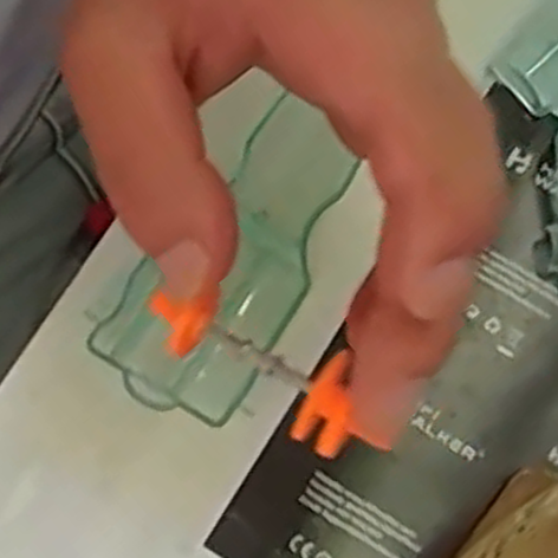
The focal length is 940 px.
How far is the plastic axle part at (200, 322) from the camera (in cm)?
20.3
